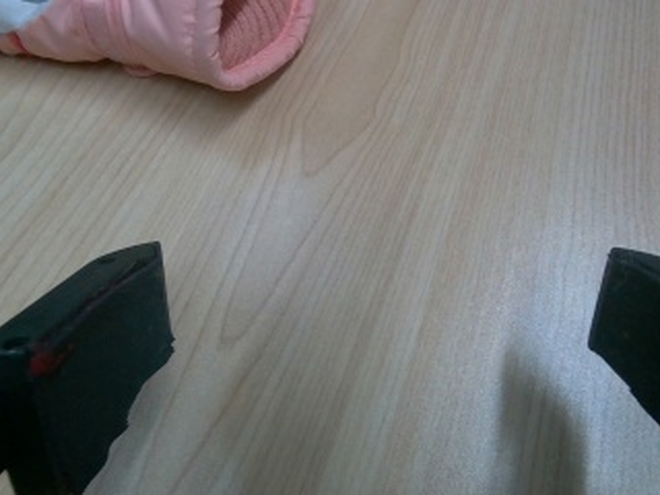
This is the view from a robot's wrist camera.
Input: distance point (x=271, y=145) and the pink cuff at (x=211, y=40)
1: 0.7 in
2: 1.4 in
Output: 2
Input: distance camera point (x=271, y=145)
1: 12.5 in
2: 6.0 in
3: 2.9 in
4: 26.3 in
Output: 2
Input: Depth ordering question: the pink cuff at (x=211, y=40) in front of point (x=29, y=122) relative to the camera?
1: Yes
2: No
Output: 1
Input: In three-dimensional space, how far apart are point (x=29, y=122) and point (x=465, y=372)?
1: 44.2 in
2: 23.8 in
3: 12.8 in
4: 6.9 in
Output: 4
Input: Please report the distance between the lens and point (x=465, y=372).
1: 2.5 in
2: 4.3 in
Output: 2
